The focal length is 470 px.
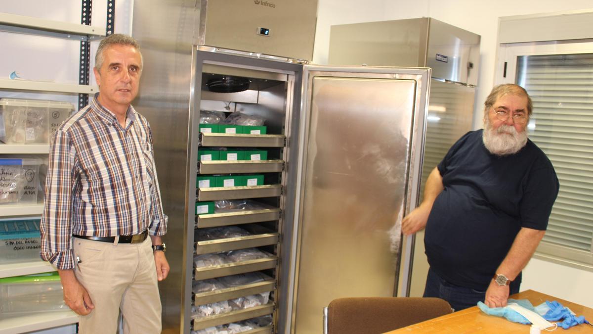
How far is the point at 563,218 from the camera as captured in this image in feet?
9.59

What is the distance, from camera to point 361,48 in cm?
301

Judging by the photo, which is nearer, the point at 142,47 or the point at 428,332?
the point at 428,332

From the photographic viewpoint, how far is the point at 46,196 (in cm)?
174

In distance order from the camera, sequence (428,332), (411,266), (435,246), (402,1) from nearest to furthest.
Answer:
1. (428,332)
2. (435,246)
3. (411,266)
4. (402,1)

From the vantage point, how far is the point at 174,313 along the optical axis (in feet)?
8.02

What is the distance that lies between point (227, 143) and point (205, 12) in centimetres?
65

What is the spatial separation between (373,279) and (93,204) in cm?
155

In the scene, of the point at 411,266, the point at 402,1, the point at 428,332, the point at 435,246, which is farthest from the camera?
the point at 402,1

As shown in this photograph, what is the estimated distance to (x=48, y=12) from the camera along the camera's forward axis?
92.9 inches

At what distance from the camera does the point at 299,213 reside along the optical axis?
269cm

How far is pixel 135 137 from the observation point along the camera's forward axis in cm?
196

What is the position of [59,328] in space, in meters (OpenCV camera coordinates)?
(-1.28, 0.87, 2.52)

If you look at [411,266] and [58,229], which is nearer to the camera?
[58,229]

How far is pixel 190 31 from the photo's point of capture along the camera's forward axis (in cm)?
221

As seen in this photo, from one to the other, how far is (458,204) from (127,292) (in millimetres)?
1524

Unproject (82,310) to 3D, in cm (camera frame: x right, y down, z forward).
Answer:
(-81, 54, 177)

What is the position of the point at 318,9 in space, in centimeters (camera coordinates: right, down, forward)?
(17, -116, 343)

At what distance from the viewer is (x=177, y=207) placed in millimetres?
2355

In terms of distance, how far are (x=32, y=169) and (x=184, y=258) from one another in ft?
2.63

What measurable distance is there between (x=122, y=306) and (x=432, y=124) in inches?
72.1

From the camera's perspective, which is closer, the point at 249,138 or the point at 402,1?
the point at 249,138

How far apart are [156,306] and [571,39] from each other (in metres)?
2.78
